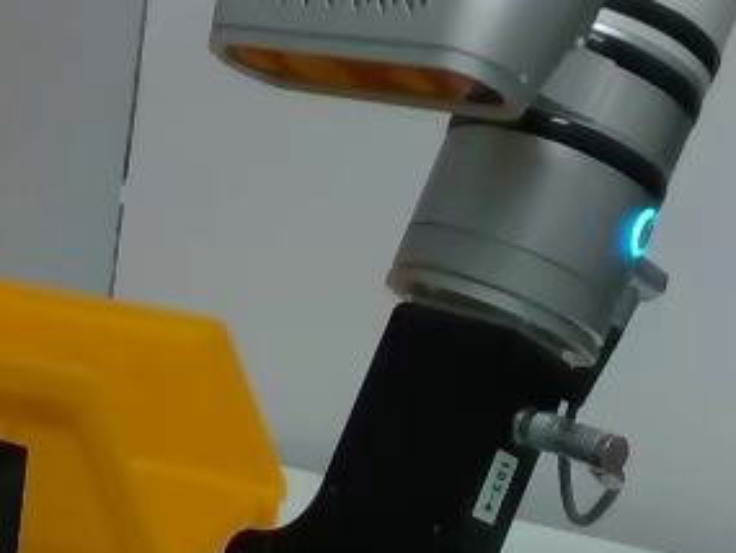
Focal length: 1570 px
The spot at (318, 177) is how far from the camera, in centimetres? Answer: 89.4 cm.
please estimate depth for the spot at (280, 378)
Answer in centimetres. Answer: 90.7 cm.
Q: distance between the spot at (166, 37) and the spot at (318, 177), in centimetres? Answer: 12.0 cm.
Is the spot at (729, 396) located more distant from the camera compared to the spot at (489, 246)? Yes or no? Answer: Yes.
